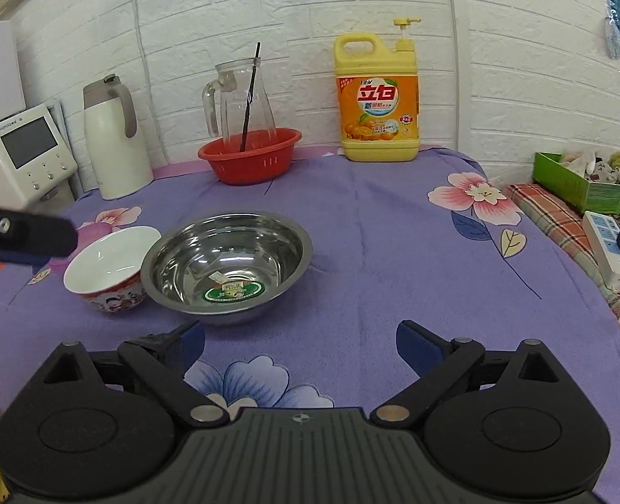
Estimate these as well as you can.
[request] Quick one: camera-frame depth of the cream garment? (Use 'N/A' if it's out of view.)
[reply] N/A
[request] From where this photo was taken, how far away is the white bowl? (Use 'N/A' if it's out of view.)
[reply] Roughly 29.6cm.
